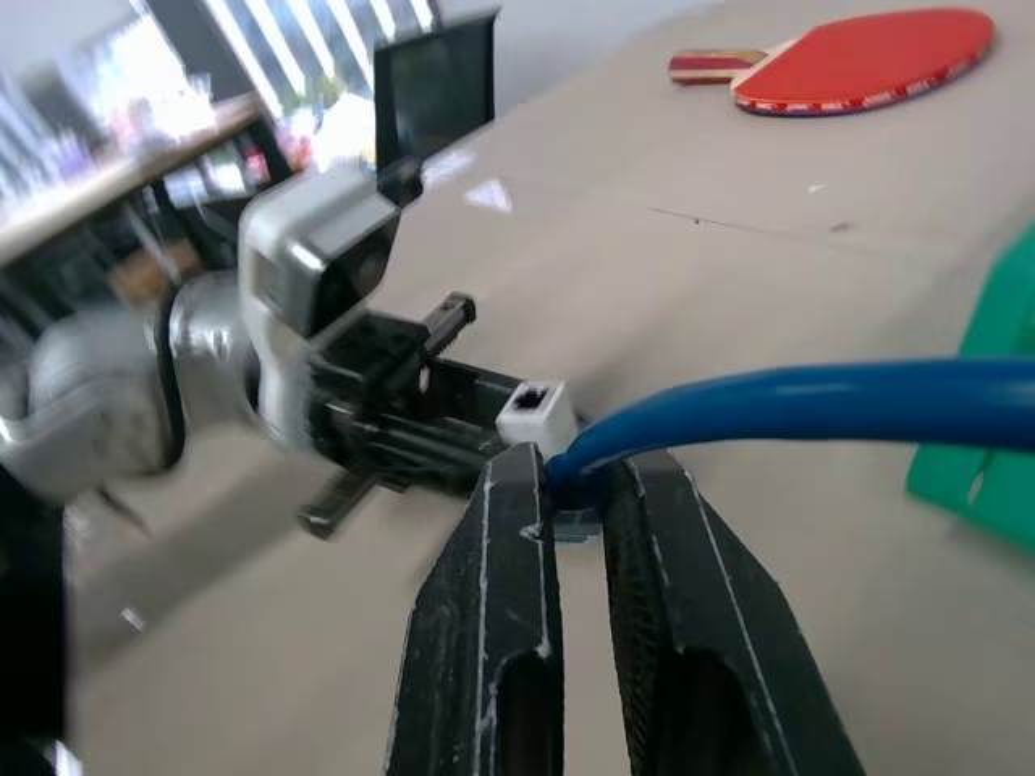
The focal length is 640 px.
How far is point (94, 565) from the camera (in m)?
0.339
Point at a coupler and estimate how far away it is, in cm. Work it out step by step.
Pixel: (534, 414)
Endpoints: (495, 420), (578, 420)
Apparent size = 578 − 495 = 83 px
Physical size ≈ 2.8 cm
Distance from the camera = focal length × physical size ÷ apparent size = 640 × 2.8 ÷ 83 = 21.6 cm
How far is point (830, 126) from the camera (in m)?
0.387
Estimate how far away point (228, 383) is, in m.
0.264
